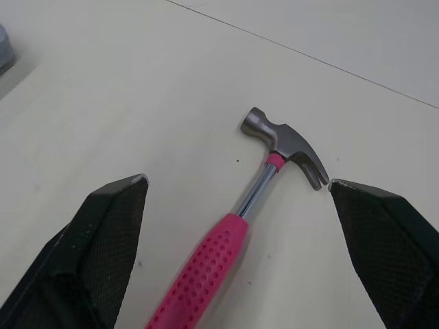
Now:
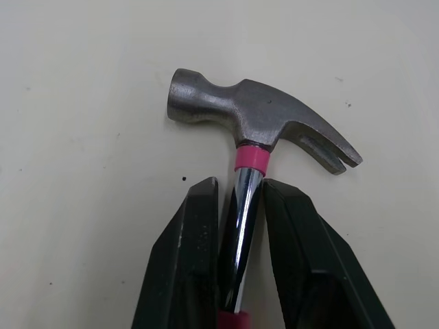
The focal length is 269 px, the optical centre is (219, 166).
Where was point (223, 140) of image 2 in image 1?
[262, 148]
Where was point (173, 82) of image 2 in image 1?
[250, 112]
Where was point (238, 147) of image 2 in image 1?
[270, 153]
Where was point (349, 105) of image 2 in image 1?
[338, 159]
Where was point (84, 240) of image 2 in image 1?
[180, 166]
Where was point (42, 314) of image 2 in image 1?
[151, 189]
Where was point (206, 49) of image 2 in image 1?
[270, 103]
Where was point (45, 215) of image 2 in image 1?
[166, 148]
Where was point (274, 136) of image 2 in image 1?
[290, 154]
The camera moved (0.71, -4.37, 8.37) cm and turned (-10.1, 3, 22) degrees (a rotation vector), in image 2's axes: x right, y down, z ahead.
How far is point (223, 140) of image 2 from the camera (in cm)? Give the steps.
Match in image 1: (262, 148)
Lens distortion: small
With the camera's turn undone = (262, 148) rotated by (10.1, -3, -22) degrees = (230, 88)
Shift in y = 88 − 140 = -52 px
Pixels from centre = 88 − 166 = -78 px
Depth = (focal length × move down − pixels from centre × move ahead) ÷ shift = (269 × (-4.37) − (-78) × 8.37) ÷ (-52) = (-1175.53 − (-652.86)) ÷ (-52) = -522.67 ÷ (-52) = 10.1 cm
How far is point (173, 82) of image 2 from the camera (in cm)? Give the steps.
Match in image 1: (250, 112)
Lens distortion: small
With the camera's turn undone = (250, 112) rotated by (10.1, -3, -22) degrees = (204, 56)
Shift in x = 204 − 173 = 31 px
Pixels from centre = 204 − 219 = -15 px
Depth = (focal length × move right − pixels from centre × move ahead) ÷ shift = (269 × 0.71 − (-15) × 8.37) ÷ 31 = (190.99 − (-125.55)) ÷ 31 = 316.54 ÷ 31 = 10.2 cm
